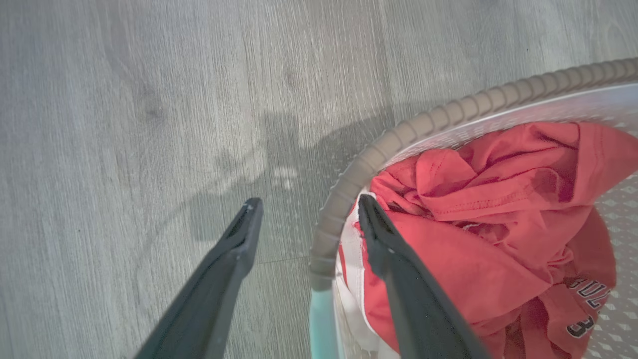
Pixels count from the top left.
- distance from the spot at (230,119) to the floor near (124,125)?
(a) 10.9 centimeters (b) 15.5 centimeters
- (a) 10.9 centimeters
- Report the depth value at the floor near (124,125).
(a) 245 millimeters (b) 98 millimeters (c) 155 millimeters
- (a) 245 millimeters
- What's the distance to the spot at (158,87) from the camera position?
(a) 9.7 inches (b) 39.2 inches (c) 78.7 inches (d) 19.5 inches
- (a) 9.7 inches
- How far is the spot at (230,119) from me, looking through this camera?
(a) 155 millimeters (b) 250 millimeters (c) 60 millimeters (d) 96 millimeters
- (b) 250 millimeters
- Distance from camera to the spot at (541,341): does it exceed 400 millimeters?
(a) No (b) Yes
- (a) No
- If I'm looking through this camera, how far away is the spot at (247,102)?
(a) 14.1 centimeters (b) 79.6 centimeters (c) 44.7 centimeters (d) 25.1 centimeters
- (d) 25.1 centimeters
